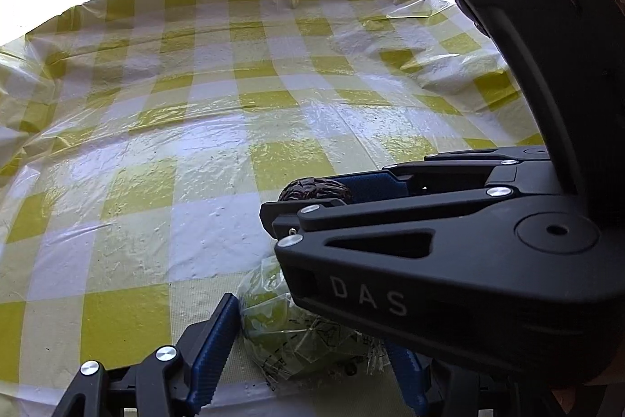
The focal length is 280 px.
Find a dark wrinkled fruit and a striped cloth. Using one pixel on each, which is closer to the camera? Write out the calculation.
Dark wrinkled fruit: pixel (300, 189), depth ~ 12.7 cm
Striped cloth: pixel (119, 146), depth ~ 19.9 cm
Comparison: 12.7 < 19.9
Answer: dark wrinkled fruit
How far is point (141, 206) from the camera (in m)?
0.158
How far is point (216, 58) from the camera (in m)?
0.332
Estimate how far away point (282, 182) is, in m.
0.182
